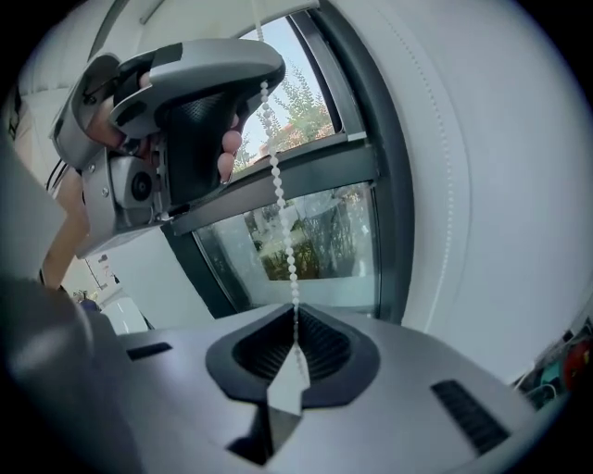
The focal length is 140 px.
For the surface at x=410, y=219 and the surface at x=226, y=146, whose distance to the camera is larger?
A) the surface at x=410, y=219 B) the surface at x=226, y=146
A
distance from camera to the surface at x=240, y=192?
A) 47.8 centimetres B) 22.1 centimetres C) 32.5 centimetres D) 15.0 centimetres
C
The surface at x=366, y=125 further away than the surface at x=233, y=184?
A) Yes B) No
B
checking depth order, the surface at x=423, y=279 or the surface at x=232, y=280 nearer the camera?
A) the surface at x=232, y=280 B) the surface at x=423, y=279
B
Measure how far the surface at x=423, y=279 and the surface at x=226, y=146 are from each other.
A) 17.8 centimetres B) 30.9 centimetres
B
